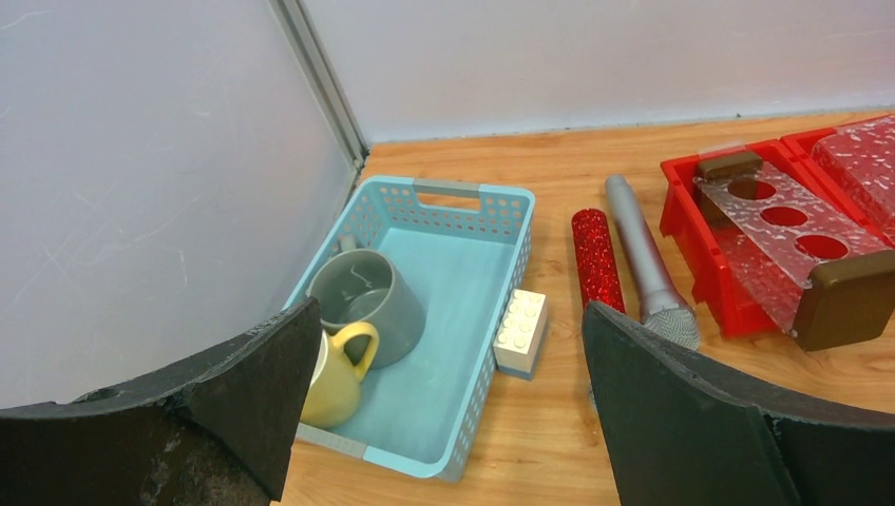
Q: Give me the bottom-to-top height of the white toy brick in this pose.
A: Its top is 63 mm up.
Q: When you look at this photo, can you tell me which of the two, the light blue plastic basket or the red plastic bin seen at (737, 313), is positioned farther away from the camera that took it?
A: The light blue plastic basket is the farther one.
